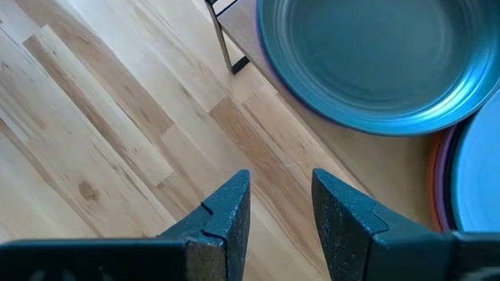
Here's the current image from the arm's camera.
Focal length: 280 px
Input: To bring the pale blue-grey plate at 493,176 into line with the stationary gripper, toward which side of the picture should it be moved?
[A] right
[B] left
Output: [B]
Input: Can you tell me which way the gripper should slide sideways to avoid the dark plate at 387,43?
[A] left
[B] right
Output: [A]
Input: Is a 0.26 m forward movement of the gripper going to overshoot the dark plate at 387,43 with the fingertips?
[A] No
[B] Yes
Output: [B]
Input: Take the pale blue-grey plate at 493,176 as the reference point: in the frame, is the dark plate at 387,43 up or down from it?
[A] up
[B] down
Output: [A]
